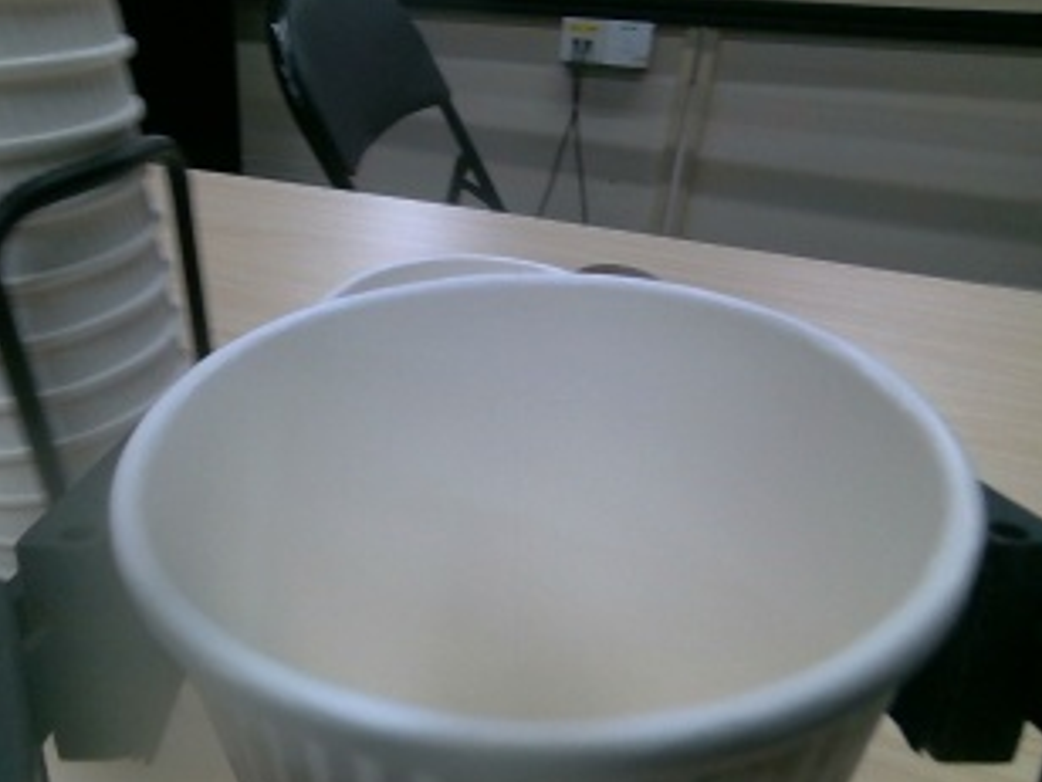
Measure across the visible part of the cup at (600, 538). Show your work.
True span ≈ 7.2 cm
Opposite edges: (113, 538), (982, 538)
Span in pixels = 982 − 113 = 869 px
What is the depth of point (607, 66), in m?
1.449
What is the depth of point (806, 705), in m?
0.048
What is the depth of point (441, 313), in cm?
9.7
